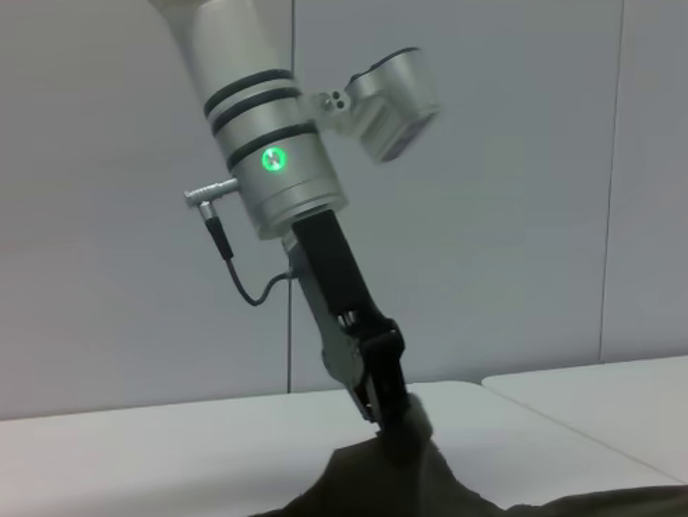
(1) What is the depth value of the point at x=138, y=389? Reply in plain English.
Solution: The depth of the point at x=138, y=389 is 807 mm.
(2) The pale grey wall at pixel x=501, y=125 is how far from the camera? Reply in plain English.
Solution: The depth of the pale grey wall at pixel x=501, y=125 is 928 mm.
(3) Judge whether the point at x=591, y=197 lies more than 2000 mm away from the camera. Answer yes or no.
Solution: no
